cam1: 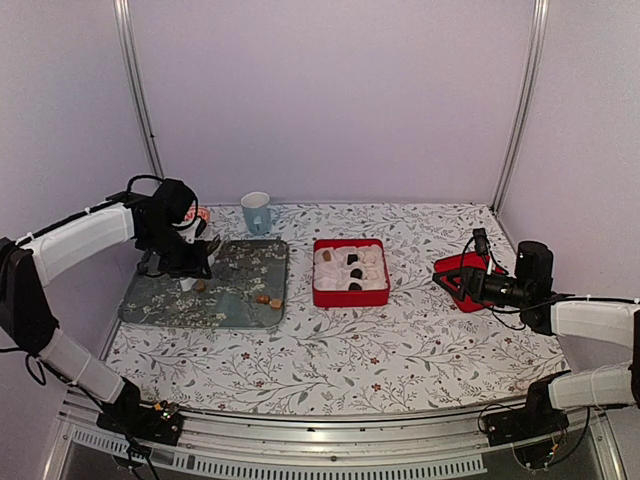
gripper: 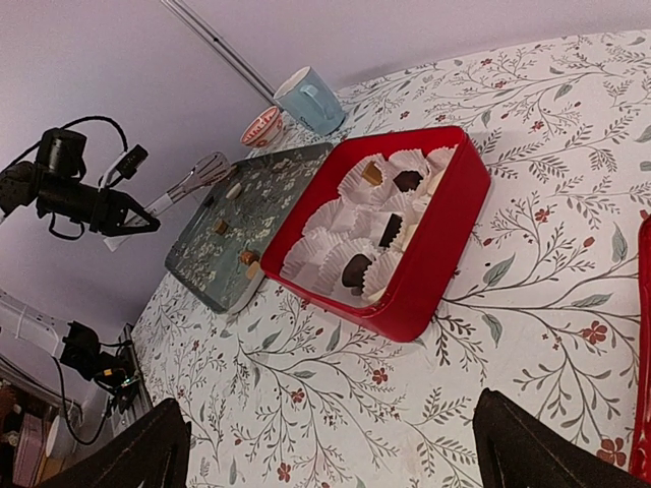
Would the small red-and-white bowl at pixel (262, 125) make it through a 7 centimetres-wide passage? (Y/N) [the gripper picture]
N
